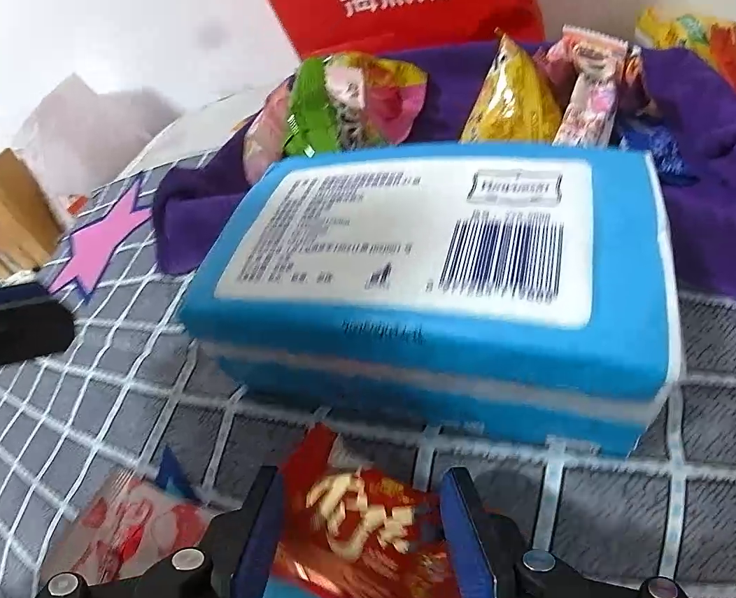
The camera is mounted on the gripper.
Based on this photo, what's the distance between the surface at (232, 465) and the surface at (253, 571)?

3.4 in.

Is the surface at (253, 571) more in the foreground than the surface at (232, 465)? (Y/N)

Y.

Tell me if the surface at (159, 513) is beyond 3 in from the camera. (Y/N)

Y.

